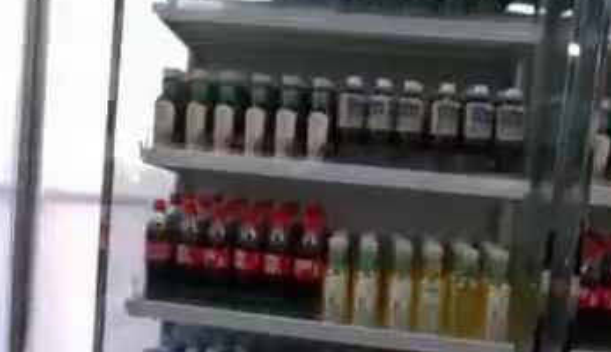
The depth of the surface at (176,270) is 4.4 ft.
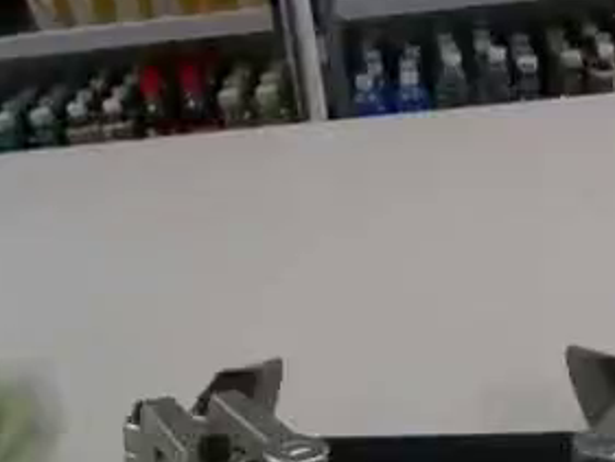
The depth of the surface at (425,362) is 1.1 ft.
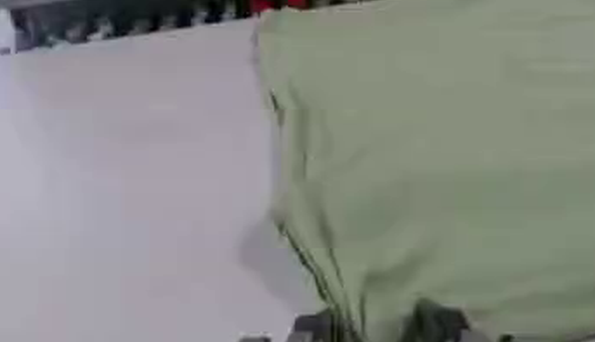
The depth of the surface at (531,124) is 1.2 ft.
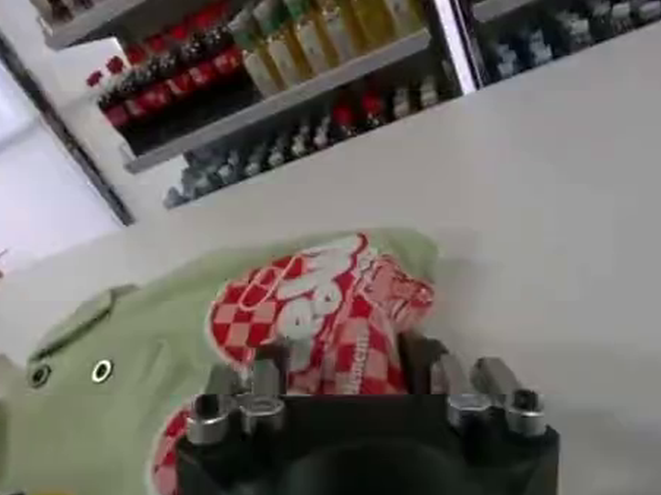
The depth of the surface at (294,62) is 3.8 ft.
